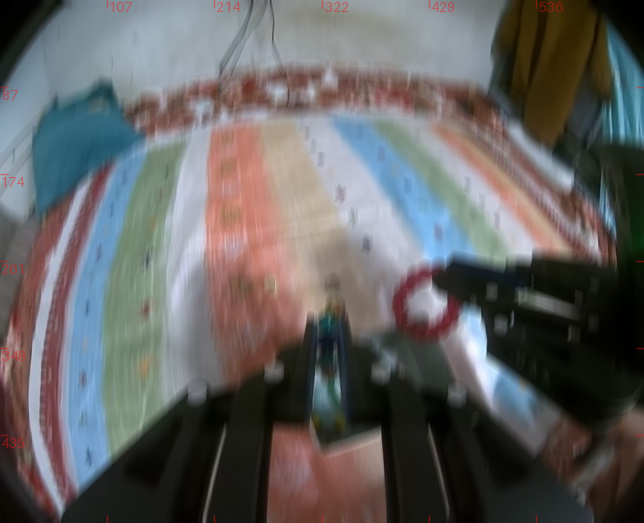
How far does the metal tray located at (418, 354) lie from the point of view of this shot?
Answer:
Close to 24.9 cm.
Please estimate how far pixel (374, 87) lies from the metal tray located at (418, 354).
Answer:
Roughly 90.7 cm in a straight line.
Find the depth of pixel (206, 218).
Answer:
Its depth is about 36.0 cm.
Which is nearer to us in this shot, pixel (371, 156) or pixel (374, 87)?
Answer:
Pixel (371, 156) is the nearer one.
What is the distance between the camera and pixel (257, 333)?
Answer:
Looks like 26.9 cm.
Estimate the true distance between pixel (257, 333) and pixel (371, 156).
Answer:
Roughly 43.7 cm in a straight line.
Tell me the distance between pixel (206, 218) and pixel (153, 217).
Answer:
About 11.4 cm.
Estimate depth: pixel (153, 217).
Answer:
I'd say 35.4 cm.
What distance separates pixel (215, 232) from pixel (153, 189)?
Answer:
Around 21.9 cm.
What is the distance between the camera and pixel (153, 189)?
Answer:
I'd estimate 39.5 cm.
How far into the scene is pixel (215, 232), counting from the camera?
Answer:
Somewhere near 34.6 cm.
